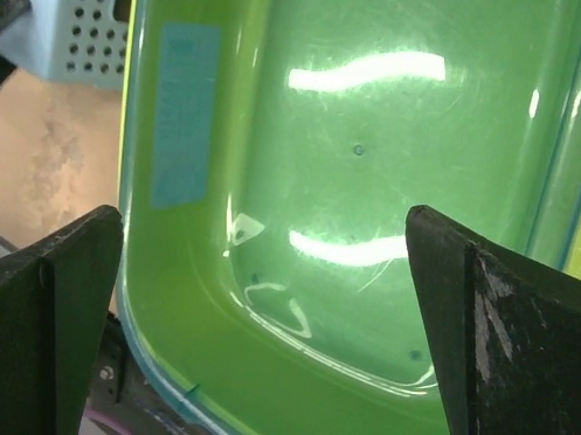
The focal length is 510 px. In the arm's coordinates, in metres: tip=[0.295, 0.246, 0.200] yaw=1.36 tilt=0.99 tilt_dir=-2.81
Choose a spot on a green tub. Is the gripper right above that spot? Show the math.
Green tub: pixel (395, 20)
Going straight down, the gripper lands at: (461, 164)
Gap right in the image ≈ -0.042 m
Gap up in the image ≈ 0.085 m
Image right, in the arm's axes = (cos(yaw), sin(yaw)) = (cos(1.36), sin(1.36)) = (0.209, 0.978)
Image up, in the arm's axes = (-sin(yaw), cos(yaw)) = (-0.978, 0.209)
Move = gap right · image right + gap up · image up = -0.042 · (0.209, 0.978) + 0.085 · (-0.978, 0.209) = (-0.092, -0.023) m
Target = tip + move = (0.295, 0.246) + (-0.092, -0.023) = (0.203, 0.223) m
Length of the move = √((-0.092)² + (-0.023)²) = 0.095 m
Lined up (within 0.02 m)? 0.095 ≥ 0.02, so no
